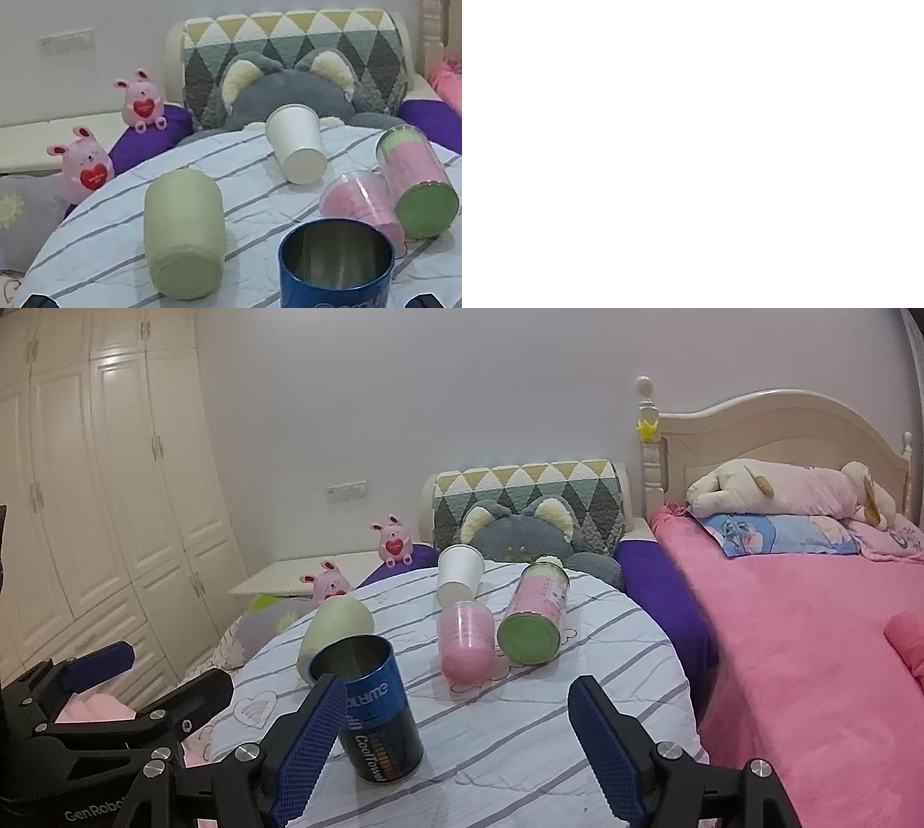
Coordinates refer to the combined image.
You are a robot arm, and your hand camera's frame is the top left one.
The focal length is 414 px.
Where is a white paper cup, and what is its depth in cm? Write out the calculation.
Location: (296, 141)
Edges: (273, 150), (321, 140)
Size in pixels = sqrt((321 - 273)^2 + (150 - 140)^2) = 49 px
Actual size ≈ 5.8 cm
Depth = focal length * actual size / size in pixels = 414 * 5.8 / 49 = 49.0 cm
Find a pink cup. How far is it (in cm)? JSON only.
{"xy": [361, 203], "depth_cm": 34.0}
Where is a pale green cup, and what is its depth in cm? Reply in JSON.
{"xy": [182, 233], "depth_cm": 32.6}
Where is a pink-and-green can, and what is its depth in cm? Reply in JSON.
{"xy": [418, 181], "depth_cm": 34.6}
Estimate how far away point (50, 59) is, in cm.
142.2
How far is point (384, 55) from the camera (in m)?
1.091
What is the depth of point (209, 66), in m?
1.168
